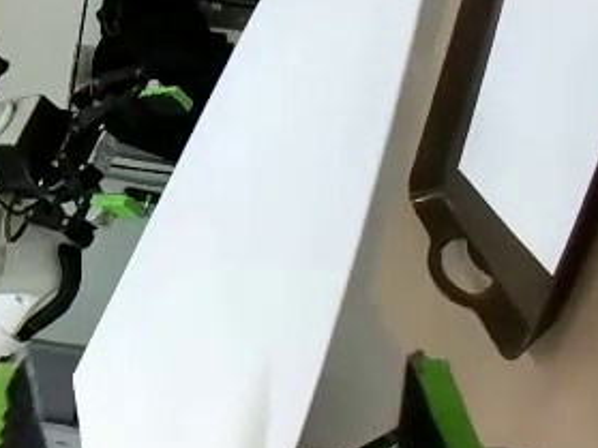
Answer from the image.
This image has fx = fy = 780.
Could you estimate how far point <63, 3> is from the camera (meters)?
3.926 meters
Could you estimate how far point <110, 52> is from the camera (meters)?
3.883 meters
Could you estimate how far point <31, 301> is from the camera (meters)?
0.763 meters
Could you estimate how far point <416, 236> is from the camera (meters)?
0.800 meters
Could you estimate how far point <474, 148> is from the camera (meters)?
0.679 meters
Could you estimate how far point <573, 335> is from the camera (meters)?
0.503 meters
